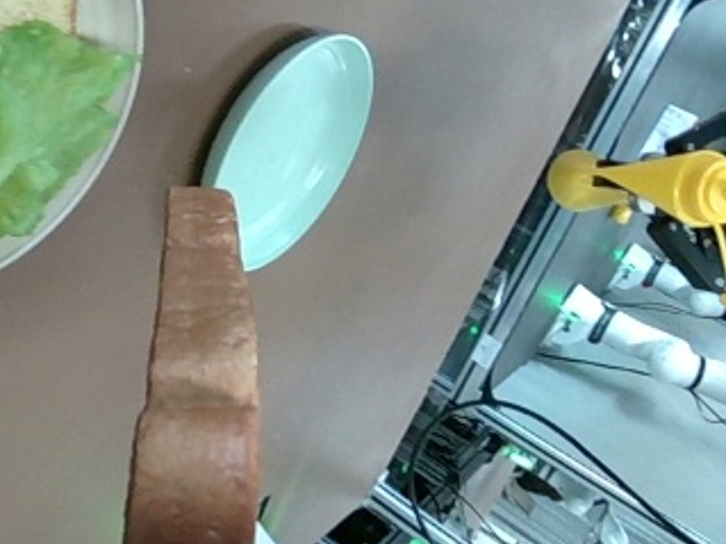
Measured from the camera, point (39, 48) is 37.4 centimeters away.
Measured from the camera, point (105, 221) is 53.8 centimeters away.
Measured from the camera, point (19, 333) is 51.9 centimeters away.
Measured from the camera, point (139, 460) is 11.9 centimeters away.
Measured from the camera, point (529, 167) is 148.6 centimeters away.
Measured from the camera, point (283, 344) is 92.9 centimeters away.
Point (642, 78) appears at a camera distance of 207.6 centimeters.
